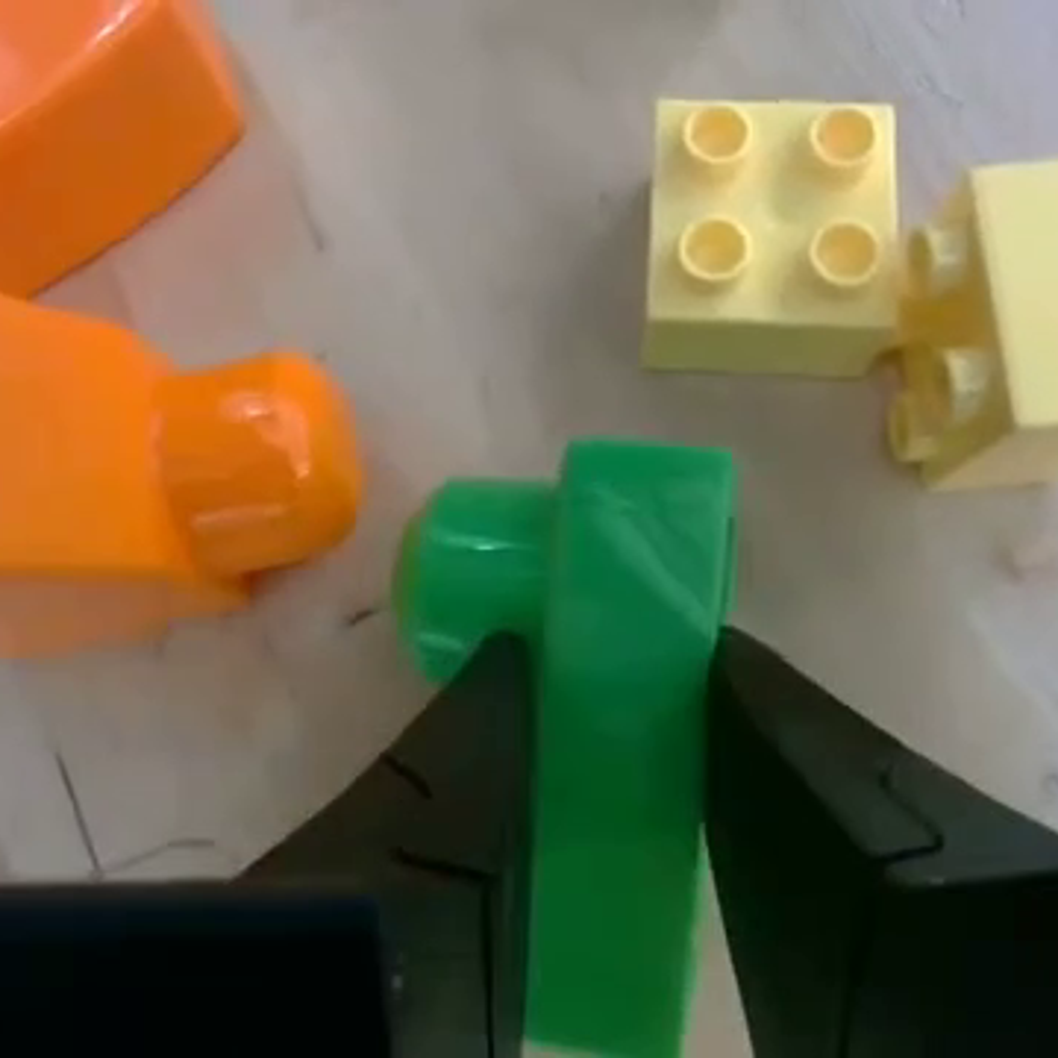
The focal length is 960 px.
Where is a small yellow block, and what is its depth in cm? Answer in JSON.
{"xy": [774, 268], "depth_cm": 11.8}
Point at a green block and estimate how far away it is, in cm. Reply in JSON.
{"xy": [580, 562], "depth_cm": 10.2}
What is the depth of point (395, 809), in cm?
6.6
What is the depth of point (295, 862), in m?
0.059
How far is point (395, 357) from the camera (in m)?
0.139
